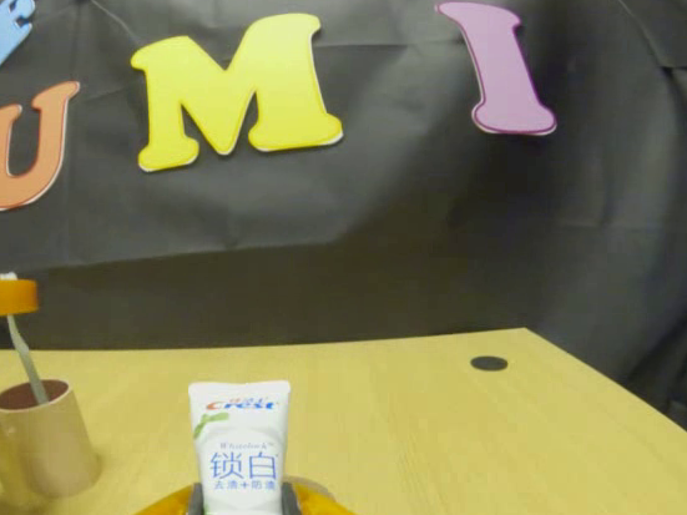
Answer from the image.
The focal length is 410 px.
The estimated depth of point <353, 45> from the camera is 58 centimetres.
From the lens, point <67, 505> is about 19 centimetres away.
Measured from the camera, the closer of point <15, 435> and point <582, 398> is point <15, 435>.
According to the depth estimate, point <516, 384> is 43 centimetres from the camera.
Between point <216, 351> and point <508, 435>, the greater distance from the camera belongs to point <216, 351>.
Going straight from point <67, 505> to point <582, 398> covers 52 centimetres.
